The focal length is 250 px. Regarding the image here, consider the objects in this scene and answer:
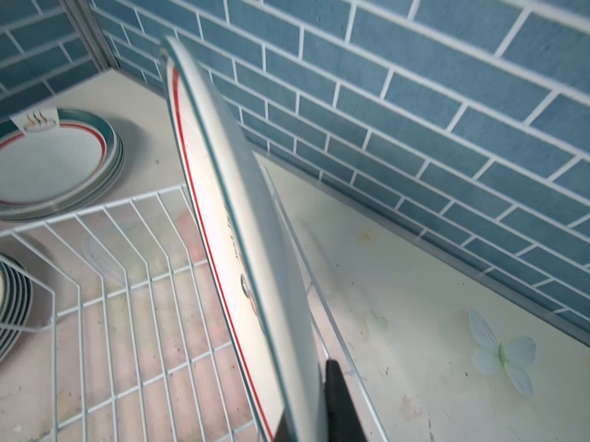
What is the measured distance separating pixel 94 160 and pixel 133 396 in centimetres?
35.3

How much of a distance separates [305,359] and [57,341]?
0.403 metres

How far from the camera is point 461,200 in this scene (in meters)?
0.352

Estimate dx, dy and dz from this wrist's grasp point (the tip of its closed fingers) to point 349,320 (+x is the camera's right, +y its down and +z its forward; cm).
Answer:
(7.3, 8.0, 25.6)

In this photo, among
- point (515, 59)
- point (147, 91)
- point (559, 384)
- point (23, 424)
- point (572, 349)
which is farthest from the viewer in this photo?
point (147, 91)

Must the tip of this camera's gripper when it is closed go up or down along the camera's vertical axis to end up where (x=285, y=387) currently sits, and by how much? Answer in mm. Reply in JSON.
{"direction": "up", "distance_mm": 20}

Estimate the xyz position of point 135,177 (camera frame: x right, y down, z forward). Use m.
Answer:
(-0.271, -0.069, 0.455)

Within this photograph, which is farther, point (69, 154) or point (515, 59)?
point (69, 154)

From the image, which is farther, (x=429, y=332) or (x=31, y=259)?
(x=31, y=259)

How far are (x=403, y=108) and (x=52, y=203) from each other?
19.15 inches

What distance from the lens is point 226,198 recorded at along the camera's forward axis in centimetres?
5.6

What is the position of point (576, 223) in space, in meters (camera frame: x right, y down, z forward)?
(0.350, 0.002, 0.281)

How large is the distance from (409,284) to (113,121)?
61.4 cm

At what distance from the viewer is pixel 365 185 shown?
1.458 ft

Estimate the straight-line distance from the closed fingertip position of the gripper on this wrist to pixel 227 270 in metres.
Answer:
0.140

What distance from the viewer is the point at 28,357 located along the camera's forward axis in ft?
1.024

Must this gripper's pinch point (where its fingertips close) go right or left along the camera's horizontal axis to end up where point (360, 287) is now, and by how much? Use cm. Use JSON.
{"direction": "right", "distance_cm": 9.6}

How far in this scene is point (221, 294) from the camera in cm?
23.0

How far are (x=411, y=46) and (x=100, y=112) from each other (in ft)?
1.865

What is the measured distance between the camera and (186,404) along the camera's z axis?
290 mm

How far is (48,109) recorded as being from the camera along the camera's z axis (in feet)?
1.482

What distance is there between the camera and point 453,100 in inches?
10.95

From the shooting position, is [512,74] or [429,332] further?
[429,332]

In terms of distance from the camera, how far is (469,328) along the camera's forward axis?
0.349 metres

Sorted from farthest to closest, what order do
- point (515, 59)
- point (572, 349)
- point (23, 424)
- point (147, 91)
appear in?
point (147, 91) → point (572, 349) → point (23, 424) → point (515, 59)

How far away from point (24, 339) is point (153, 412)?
0.599 feet

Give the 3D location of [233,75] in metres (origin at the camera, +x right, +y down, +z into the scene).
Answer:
(-0.103, -0.235, 0.452)
